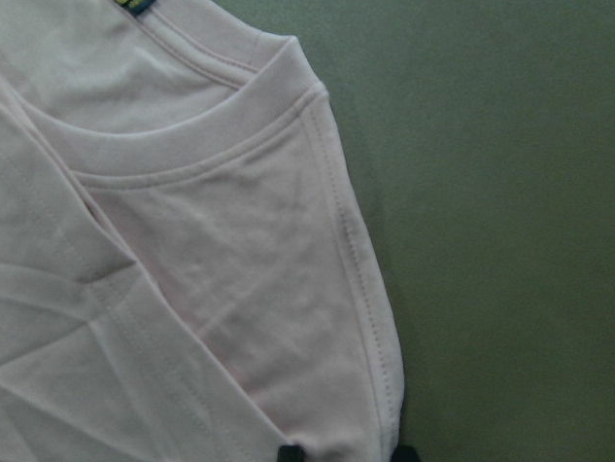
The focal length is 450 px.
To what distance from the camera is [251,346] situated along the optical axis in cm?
15.6

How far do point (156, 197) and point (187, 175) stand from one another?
0.014m

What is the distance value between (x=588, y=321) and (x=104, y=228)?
170 mm

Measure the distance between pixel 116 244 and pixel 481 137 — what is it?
0.440 feet

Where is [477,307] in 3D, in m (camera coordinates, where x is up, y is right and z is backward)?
(-0.026, 0.057, -0.150)

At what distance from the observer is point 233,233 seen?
6.29 inches

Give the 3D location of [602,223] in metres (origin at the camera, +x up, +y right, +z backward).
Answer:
(0.003, 0.098, -0.149)

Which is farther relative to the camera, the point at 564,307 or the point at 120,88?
the point at 120,88

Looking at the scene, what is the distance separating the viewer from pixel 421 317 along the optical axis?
0.498 ft

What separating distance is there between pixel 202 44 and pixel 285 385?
0.414 ft

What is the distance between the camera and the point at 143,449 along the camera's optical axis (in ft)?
0.513

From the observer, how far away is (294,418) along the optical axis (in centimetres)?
15.2

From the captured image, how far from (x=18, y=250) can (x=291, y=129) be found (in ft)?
0.361

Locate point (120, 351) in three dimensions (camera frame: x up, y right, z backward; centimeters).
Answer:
(-4.3, -6.6, -16.0)

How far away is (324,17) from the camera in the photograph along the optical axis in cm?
16.3

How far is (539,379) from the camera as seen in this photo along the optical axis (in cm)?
14.7

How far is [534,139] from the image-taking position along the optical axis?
0.502ft

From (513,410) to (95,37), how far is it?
200 millimetres

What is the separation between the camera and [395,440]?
0.149 metres
